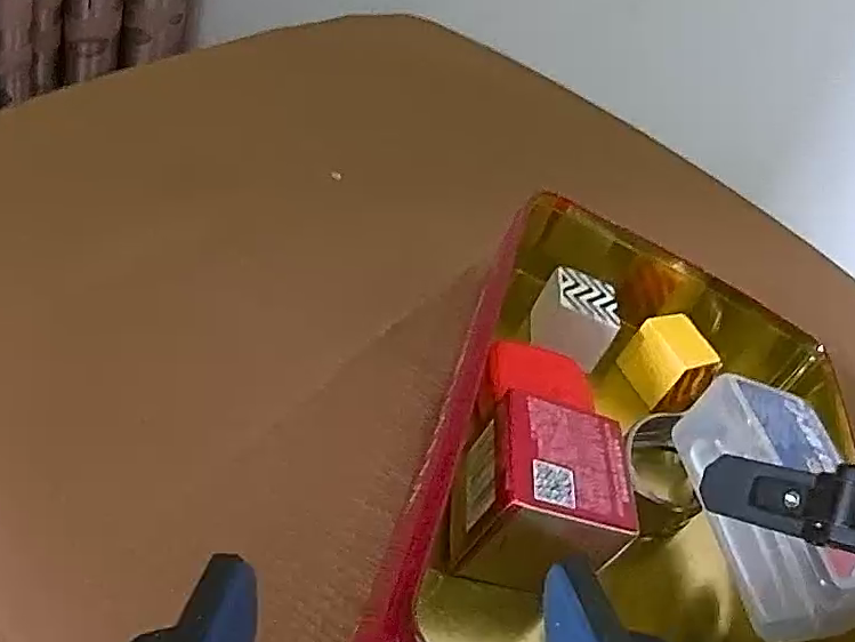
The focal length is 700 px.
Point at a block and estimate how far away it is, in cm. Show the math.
Location: (578, 306)
Edges: (539, 295), (615, 337)
Size in pixels = √((615 - 539)² + (337 - 295)²) = 87 px
True size ≈ 3.9 cm
Depth = focal length · true size / size in pixels = 700 · 3.9 / 87 = 31.4 cm
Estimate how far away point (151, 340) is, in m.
0.28
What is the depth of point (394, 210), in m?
0.40
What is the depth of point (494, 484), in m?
0.21
